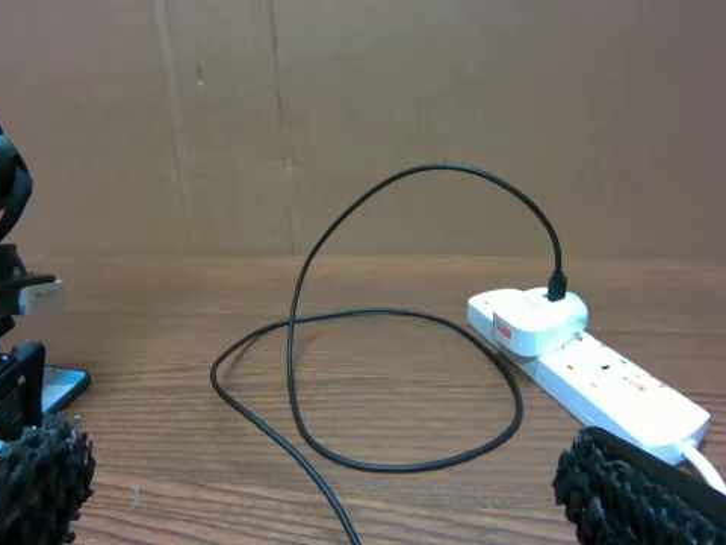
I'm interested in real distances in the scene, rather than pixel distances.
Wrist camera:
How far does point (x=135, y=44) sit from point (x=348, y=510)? 57 cm
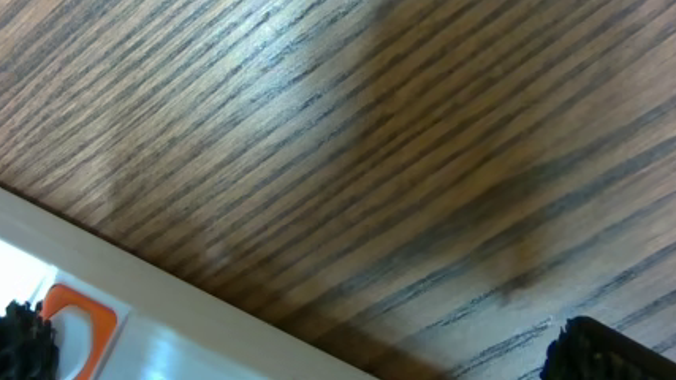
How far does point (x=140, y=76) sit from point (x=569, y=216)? 9 cm
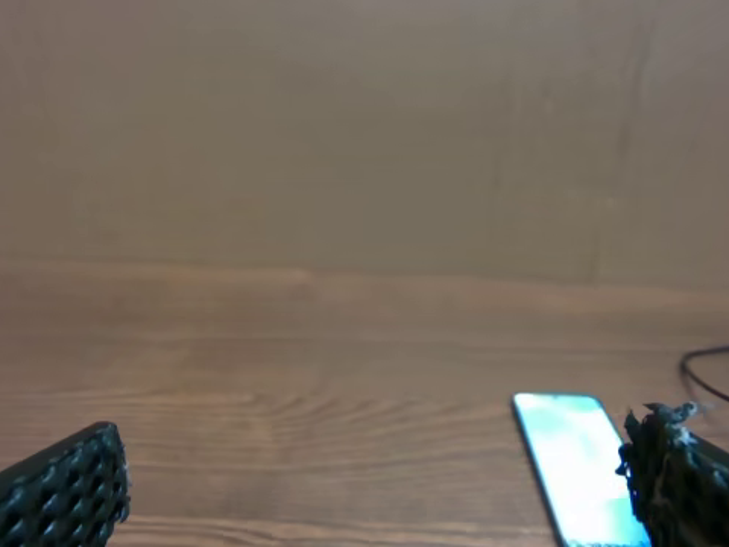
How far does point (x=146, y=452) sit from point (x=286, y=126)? 38 cm
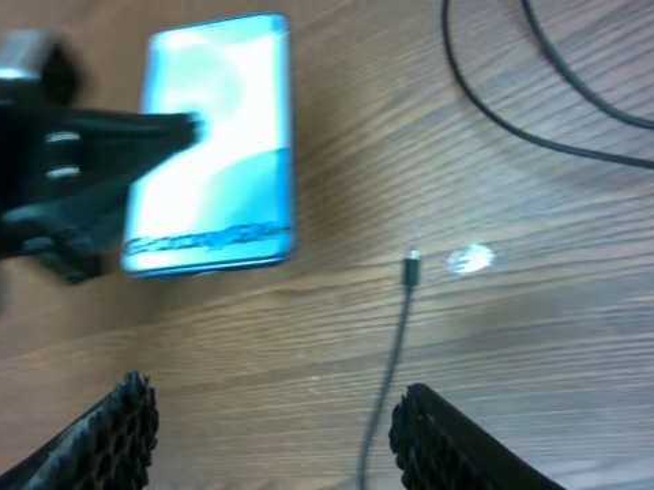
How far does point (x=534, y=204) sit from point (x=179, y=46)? 25 cm
